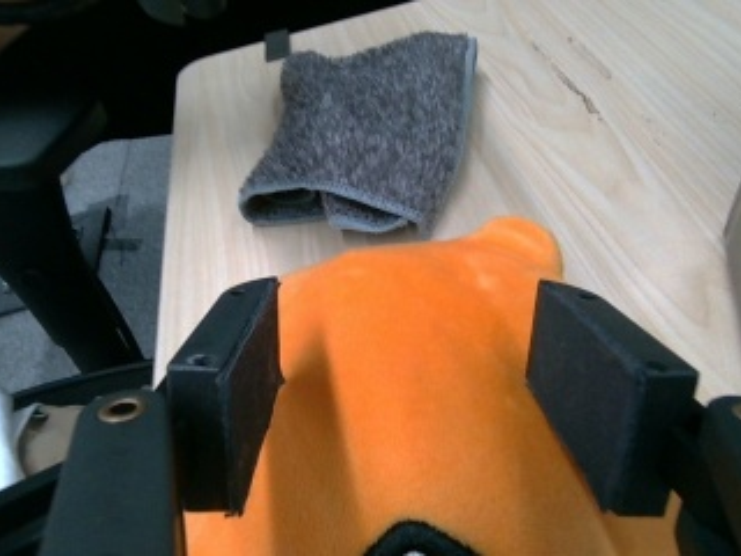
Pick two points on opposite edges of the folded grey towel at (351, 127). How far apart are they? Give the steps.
True size: about 10.3 cm
Edge pixels: (280, 121), (467, 137)
Size in pixels = sqrt((467 - 280)^2 + (137 - 121)^2) = 188 px
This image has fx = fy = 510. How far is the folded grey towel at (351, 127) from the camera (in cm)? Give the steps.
Depth = focal length * true size / size in pixels = 510 * 10.3 / 188 = 27.9 cm
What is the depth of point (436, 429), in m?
0.078
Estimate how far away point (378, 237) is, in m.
0.263
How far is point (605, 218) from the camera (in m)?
0.246
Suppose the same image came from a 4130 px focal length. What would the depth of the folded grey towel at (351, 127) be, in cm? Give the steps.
Depth = focal length * true size / size in pixels = 4130 * 10.3 / 188 = 226.3 cm
